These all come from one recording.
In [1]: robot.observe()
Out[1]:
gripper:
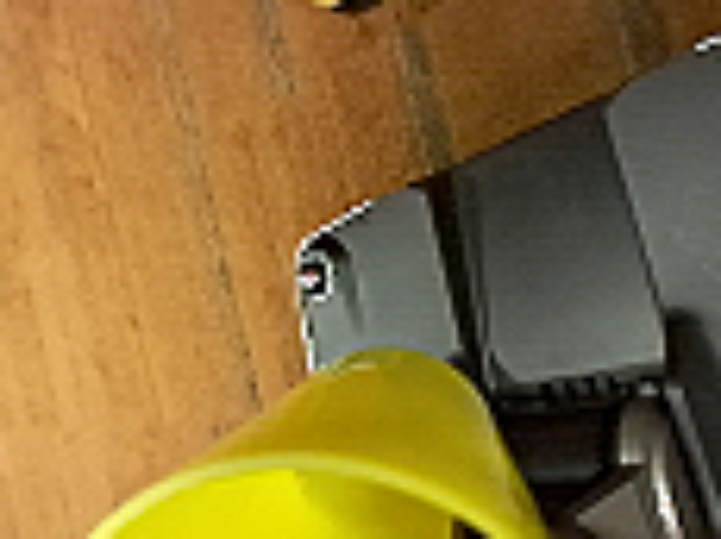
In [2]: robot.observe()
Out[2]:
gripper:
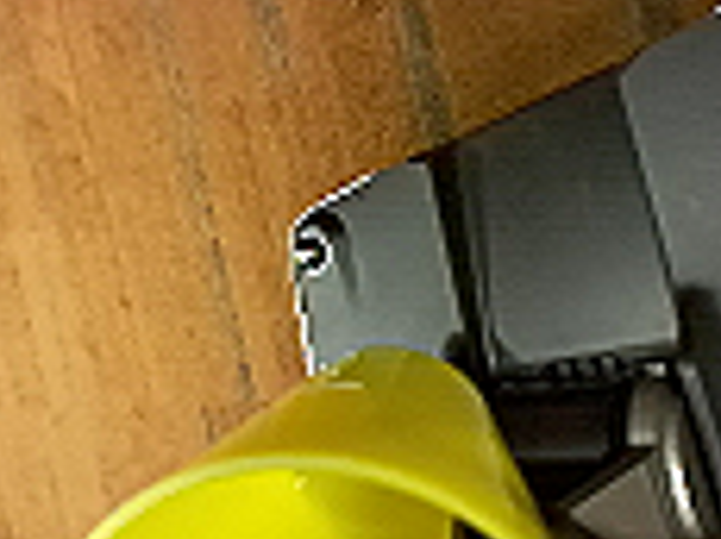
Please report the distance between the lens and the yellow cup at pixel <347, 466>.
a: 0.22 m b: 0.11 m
b: 0.11 m

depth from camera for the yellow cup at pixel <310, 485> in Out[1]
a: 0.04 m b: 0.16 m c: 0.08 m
b: 0.16 m

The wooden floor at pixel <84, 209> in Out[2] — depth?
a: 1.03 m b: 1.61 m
b: 1.61 m

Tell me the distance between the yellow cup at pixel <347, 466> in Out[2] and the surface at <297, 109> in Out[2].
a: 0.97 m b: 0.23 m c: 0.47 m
a: 0.97 m

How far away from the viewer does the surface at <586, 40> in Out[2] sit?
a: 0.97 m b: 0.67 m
b: 0.67 m

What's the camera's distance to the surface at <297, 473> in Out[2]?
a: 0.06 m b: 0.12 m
b: 0.12 m

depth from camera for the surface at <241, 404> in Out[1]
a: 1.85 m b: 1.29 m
b: 1.29 m

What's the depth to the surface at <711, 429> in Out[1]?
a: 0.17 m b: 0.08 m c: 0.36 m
c: 0.36 m

